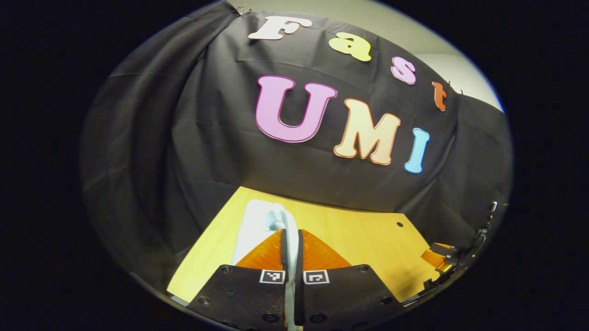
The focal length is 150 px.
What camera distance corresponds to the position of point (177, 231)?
581mm

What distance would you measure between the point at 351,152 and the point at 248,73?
2.013 ft

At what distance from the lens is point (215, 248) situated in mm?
351

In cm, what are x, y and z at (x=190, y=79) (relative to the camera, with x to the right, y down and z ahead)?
(-49.5, -48.3, 44.2)

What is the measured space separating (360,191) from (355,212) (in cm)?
14.6

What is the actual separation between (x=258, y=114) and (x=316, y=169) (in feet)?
1.259

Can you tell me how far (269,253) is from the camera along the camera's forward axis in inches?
3.37

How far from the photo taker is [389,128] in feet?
1.885

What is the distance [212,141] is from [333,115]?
0.573 metres

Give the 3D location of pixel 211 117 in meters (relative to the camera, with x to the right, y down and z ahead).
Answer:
(-0.387, -0.268, 0.571)

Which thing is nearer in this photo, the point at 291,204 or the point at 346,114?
the point at 346,114

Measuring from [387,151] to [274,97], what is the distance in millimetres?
597

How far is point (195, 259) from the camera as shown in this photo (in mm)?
278

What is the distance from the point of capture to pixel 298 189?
28.87 inches

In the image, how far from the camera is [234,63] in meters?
0.458

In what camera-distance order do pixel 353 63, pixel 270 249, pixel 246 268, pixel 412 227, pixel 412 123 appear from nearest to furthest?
1. pixel 246 268
2. pixel 270 249
3. pixel 353 63
4. pixel 412 123
5. pixel 412 227

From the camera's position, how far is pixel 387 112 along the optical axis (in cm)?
54.6

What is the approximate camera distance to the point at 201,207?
0.748 m

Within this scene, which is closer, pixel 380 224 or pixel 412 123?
pixel 412 123

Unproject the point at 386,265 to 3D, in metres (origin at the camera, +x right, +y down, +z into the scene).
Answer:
(0.371, 0.445, 0.378)

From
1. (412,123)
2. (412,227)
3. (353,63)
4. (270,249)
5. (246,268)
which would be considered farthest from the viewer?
(412,227)

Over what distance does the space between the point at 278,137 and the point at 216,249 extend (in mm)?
541

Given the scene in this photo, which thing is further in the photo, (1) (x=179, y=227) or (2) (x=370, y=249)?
(1) (x=179, y=227)
